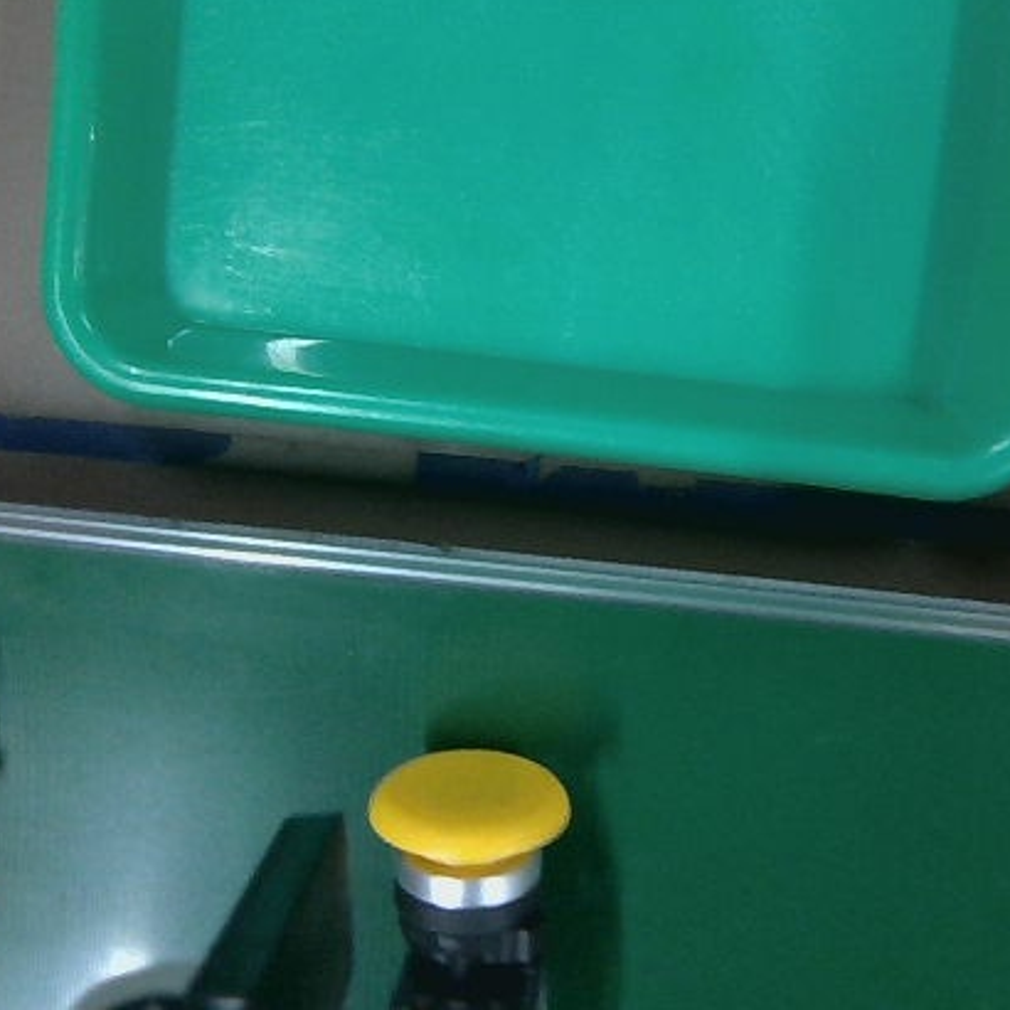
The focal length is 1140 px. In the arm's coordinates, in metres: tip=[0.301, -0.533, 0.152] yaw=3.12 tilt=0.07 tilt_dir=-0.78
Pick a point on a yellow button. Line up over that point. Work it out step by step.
Yellow button: at (464, 811)
Where the gripper would land: (681, 680)
Offset right in the image ≈ -0.044 m
Offset up in the image ≈ -0.020 m
Image right, in the arm's axes = (cos(yaw), sin(yaw)) = (cos(3.12), sin(3.12)) = (-1.000, 0.022)
Image up, in the arm's axes = (-sin(yaw), cos(yaw)) = (-0.022, -1.000)
Move = offset right × image right + offset up × image up = -0.044 × (-1.000, 0.022) + (-0.020) × (-0.022, -1.000) = (0.044, 0.019) m
Target = tip + move = (0.301, -0.533) + (0.044, 0.019) = (0.345, -0.514) m
Distance to move = √(0.044² + 0.019²) = 0.048 m
Lined up before the move (within 0.02 m)? 0.048 ≥ 0.02, so no
